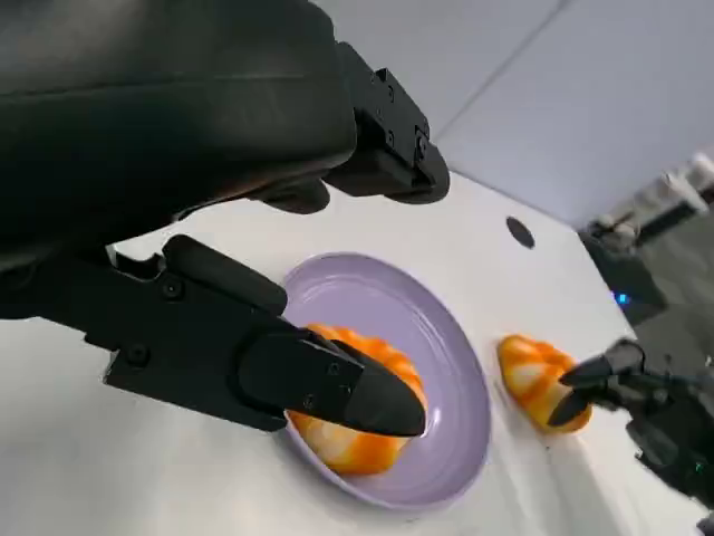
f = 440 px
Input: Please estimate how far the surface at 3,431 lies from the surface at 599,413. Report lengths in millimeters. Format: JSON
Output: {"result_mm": 504}
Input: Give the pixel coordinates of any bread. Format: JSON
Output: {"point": [357, 448]}
